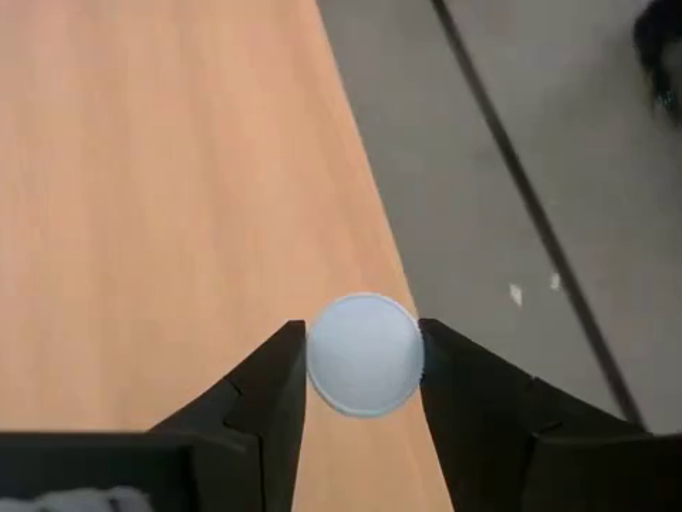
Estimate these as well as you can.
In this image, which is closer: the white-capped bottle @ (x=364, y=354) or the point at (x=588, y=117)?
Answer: the white-capped bottle @ (x=364, y=354)
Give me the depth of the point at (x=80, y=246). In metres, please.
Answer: 0.19 meters
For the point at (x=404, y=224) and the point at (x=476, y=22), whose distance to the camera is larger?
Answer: the point at (x=476, y=22)
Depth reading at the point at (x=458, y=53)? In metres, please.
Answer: 1.86 meters
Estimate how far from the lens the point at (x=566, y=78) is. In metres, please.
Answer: 2.02 meters
